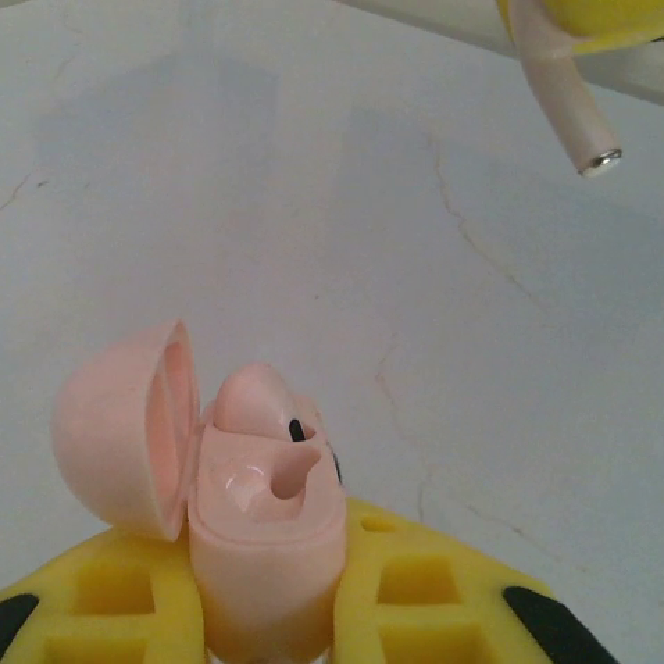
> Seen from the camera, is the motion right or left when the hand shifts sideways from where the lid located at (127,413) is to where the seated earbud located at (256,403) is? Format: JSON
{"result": "right"}
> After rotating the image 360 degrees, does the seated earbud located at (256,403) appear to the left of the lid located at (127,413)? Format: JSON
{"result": "no"}
